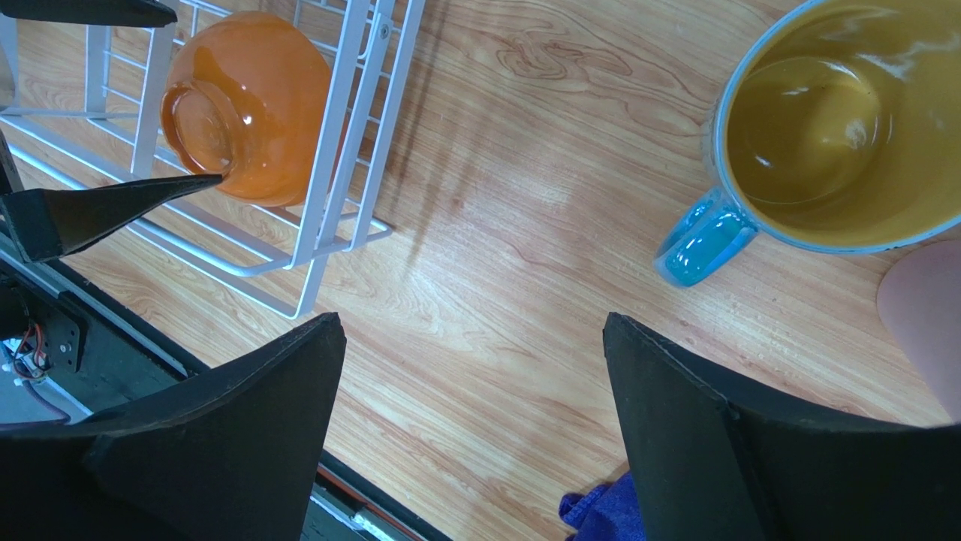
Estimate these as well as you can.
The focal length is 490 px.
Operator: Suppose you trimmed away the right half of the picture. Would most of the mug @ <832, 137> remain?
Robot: no
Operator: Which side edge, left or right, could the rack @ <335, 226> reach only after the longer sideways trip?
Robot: right
